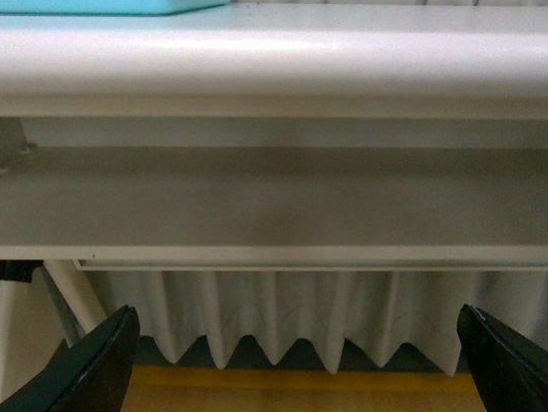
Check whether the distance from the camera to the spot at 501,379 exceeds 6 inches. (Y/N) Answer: N.
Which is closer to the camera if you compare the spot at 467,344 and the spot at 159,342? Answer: The spot at 467,344 is closest.
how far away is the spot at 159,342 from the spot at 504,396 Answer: Somewhere around 32.8 inches.
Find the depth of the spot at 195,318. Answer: About 33.2 inches.
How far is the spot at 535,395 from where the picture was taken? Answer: Roughly 3.0 inches.
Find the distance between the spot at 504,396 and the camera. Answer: Approximately 3.3 inches.
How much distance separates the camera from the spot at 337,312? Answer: 31.1 inches from the camera.
